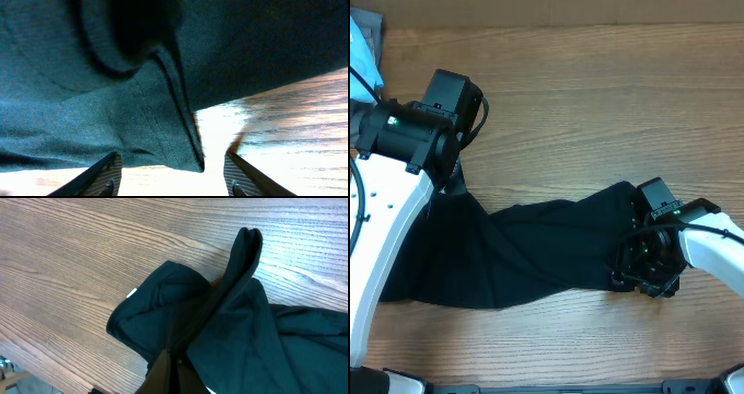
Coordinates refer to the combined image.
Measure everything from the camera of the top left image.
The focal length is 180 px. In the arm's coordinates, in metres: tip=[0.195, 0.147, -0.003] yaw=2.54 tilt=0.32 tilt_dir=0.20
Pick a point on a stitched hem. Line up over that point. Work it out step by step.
Stitched hem: pixel (157, 120)
Spot straight below the gripper: (174, 150)
Error right in the image ≈ -0.010 m
Error up in the image ≈ 0.021 m
Image right, in the arm's axes = (cos(yaw), sin(yaw)) = (cos(2.54), sin(2.54)) = (-0.824, 0.566)
Image up, in the arm's axes = (-sin(yaw), cos(yaw)) = (-0.566, -0.824)
Move = error right · image right + error up · image up = -0.010 · (-0.824, 0.566) + 0.021 · (-0.566, -0.824) = (-0.004, -0.023) m
New position = tip + move = (0.195, 0.147) + (-0.004, -0.023) = (0.191, 0.124) m
Length of the move = √((-0.004)² + (-0.023)²) = 0.023 m
Lined up before the move (within 0.02 m)? 0.023 ≥ 0.02, so no
